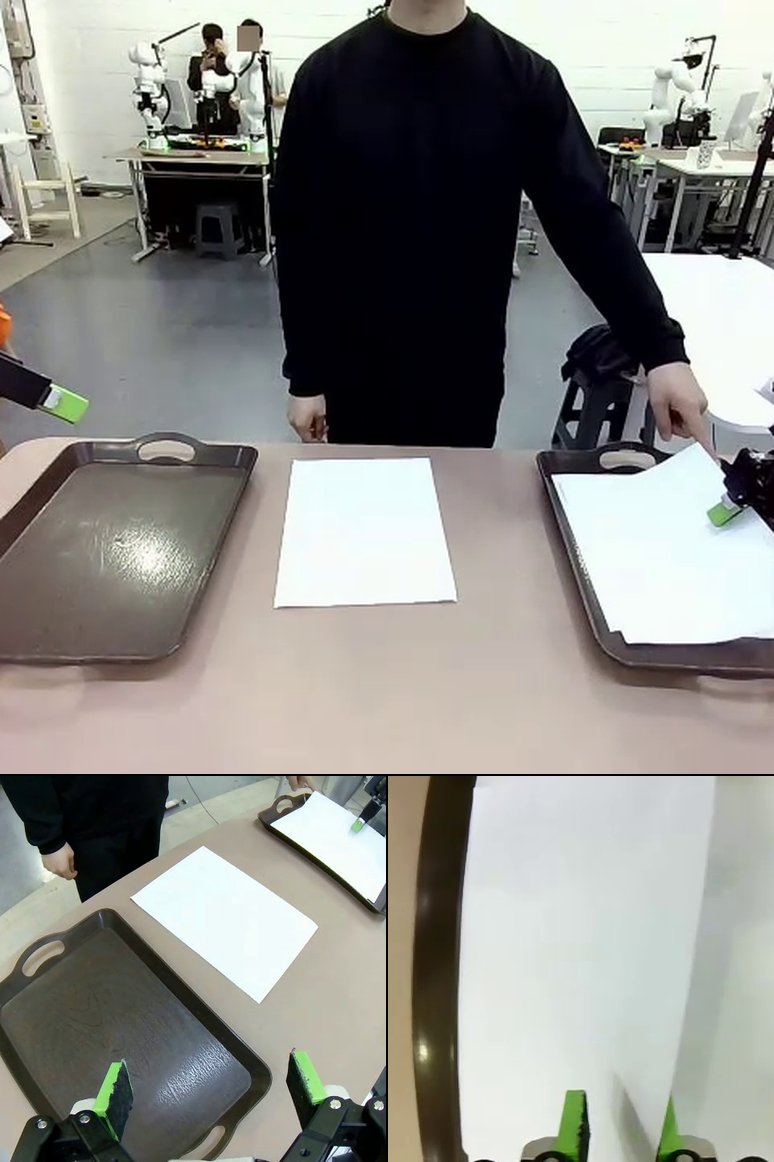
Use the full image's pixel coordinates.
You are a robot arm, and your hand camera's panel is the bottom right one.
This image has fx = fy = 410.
please estimate depth for the surface at (506,1140)
(Unit: centimeters)
=> 28 centimetres
please estimate depth for the surface at (579,1001)
(Unit: centimeters)
=> 22 centimetres
please estimate depth for the top sheet at (577,911)
(Unit: centimeters)
=> 22 centimetres
please estimate depth for the surface at (569,794)
(Unit: centimeters)
=> 21 centimetres
please estimate depth for the surface at (470,800)
(Unit: centimeters)
=> 26 centimetres
